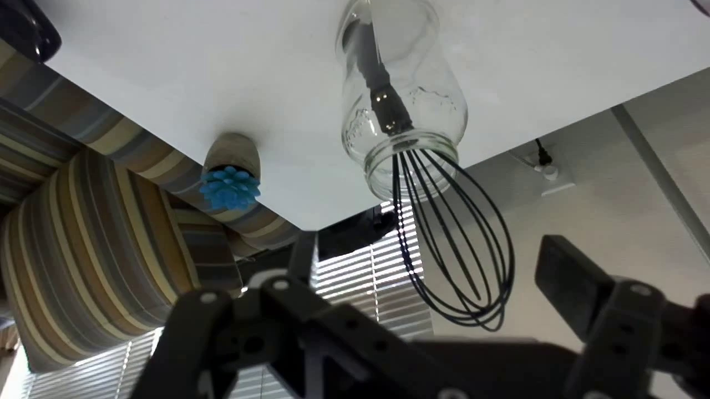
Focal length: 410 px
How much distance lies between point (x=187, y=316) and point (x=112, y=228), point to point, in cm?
70.1 cm
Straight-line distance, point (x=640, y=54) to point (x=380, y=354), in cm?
47.6 cm
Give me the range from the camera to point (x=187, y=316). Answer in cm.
10.0 cm
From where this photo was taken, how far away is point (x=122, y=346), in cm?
148.9 cm
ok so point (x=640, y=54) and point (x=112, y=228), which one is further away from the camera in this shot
Point (x=112, y=228)
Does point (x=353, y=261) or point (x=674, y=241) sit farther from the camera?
Point (x=353, y=261)
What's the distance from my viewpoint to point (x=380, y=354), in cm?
8.2 cm
